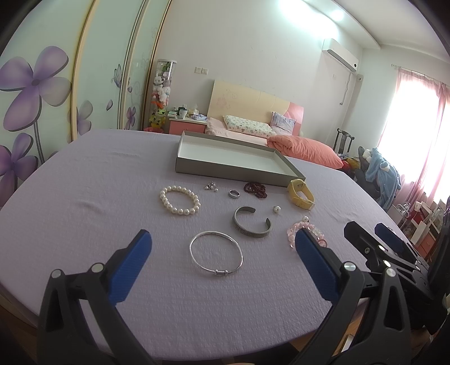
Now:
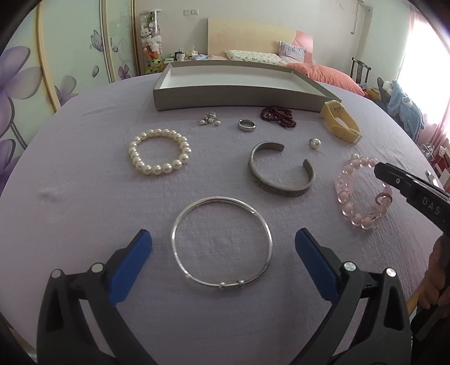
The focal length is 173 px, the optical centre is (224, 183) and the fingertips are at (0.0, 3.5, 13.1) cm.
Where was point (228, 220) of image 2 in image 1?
[219, 244]
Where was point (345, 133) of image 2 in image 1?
[302, 203]
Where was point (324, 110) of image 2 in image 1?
[289, 186]
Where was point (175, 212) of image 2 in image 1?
[190, 236]
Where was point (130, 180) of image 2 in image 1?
[161, 214]
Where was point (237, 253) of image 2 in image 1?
[223, 260]
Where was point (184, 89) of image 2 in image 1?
[197, 162]
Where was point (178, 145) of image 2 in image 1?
[192, 200]
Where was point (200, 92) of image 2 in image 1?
[207, 167]
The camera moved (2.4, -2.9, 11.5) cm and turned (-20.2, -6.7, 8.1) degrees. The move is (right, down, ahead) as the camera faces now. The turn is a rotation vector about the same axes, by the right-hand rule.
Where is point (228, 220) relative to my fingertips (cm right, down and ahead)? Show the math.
Same point in image 1: (219, 244)
Lens distortion: small
Without the rotation = (219, 244) rotated by (20.2, 6.7, -8.1) degrees = (243, 180)
Shift in y = 180 - 220 = -40 px
Pixels from centre = 180 - 183 = -3 px
Depth = (focal length * move down - pixels from centre * move ahead) / shift = (173 * (-2.9) - (-3) * 11.5) / (-40) = (-501.7 - (-34.5)) / (-40) = -467.2 / (-40) = 11.7 cm
Right of the camera = (x - centre x) * depth / focal length = (228 - 224) * 11.7 / 173 = 0.3 cm
Down from the camera = (y - centre y) * depth / focal length = (220 - 183) * 11.7 / 173 = 2.5 cm
From the fingertips = (right, down, depth) - fingertips = (0.3, 2.5, 11.7) - (0.0, 3.5, 13.1) = (0.3, -1.0, -1.4) cm
Would closing now pinch that exact spot? maybe
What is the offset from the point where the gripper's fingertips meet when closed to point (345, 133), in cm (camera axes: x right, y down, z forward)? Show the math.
Same point in image 1: (302, 203)
Lens distortion: too large to triangulate
Depth: about 20.4 cm
Right of the camera: about 18.2 cm
Down from the camera: about -7.4 cm
From the fingertips = (right, down, depth) - fingertips = (18.2, -7.4, 20.4) - (0.0, 3.5, 13.1) = (18.2, -10.9, 7.3) cm
Would closing now pinch that exact spot? no
